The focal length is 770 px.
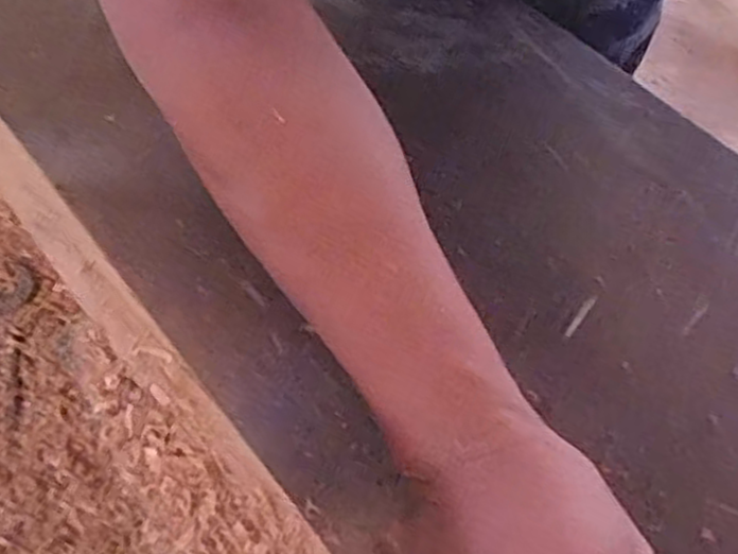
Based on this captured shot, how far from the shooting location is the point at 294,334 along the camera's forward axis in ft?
1.415

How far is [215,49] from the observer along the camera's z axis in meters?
0.294

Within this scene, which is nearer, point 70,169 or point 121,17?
point 121,17

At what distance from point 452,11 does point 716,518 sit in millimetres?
326

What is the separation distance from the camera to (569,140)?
0.484 m

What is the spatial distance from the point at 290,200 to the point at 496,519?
148 mm

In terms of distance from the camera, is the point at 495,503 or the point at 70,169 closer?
the point at 495,503

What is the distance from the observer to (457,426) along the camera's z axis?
34.4 centimetres

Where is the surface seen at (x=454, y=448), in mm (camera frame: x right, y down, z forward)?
(34, 70, 345)

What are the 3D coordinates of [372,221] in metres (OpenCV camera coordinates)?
(0.000, -0.025, 0.329)

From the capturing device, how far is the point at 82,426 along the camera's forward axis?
405 mm

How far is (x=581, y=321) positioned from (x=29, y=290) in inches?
12.15

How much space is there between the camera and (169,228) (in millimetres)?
453

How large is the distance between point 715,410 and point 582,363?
0.224 feet

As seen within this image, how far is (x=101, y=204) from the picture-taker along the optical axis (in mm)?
450

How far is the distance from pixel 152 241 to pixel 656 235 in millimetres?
291

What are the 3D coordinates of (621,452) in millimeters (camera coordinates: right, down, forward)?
(125, 85, 425)

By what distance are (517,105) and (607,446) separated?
205 mm

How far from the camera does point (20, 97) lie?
18.41 inches

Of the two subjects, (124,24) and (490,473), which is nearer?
(124,24)

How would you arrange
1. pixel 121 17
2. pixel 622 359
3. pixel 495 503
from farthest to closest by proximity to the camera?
pixel 622 359 > pixel 495 503 > pixel 121 17

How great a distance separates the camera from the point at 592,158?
1.574 feet

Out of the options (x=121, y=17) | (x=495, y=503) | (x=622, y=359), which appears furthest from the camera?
(x=622, y=359)
